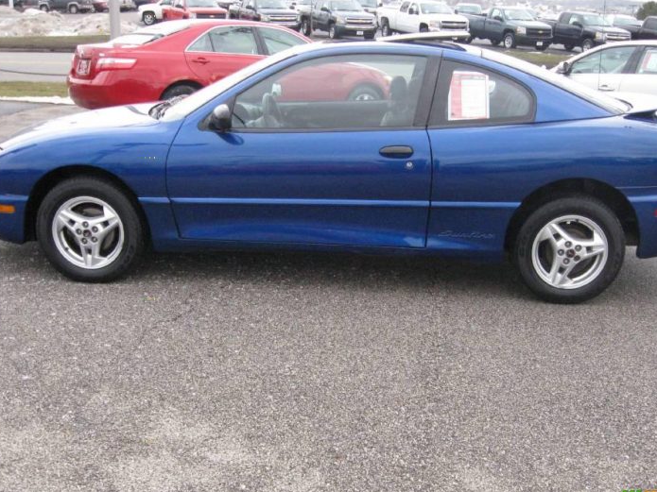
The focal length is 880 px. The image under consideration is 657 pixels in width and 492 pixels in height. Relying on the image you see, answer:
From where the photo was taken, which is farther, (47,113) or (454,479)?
(47,113)

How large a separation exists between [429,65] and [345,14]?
3071 cm

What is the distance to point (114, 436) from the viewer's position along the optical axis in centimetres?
368

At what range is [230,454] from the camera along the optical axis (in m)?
3.56

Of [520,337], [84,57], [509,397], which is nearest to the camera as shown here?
[509,397]

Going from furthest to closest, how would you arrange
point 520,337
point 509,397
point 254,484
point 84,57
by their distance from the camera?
point 84,57, point 520,337, point 509,397, point 254,484

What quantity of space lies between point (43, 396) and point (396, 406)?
161 cm

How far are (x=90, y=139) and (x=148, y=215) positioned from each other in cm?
60

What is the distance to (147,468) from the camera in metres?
3.45

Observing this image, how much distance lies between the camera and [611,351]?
471 cm

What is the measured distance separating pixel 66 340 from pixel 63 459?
1.25 m

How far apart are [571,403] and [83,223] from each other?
3.09 metres

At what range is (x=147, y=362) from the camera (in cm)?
440

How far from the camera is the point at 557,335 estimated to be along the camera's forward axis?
4923 mm

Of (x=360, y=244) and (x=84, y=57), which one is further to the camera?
(x=84, y=57)

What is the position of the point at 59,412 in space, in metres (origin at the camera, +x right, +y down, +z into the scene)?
(-1.18, 0.73, 3.87)

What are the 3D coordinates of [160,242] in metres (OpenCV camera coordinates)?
(-1.05, -0.02, 5.51)

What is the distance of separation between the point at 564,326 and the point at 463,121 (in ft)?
4.45

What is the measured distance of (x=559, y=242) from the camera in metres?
5.32

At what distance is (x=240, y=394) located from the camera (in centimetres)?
408

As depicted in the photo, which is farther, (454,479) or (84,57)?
(84,57)

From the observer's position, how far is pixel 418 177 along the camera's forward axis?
5238 mm

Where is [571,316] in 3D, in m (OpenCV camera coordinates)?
(1.44, 0.42, 5.23)
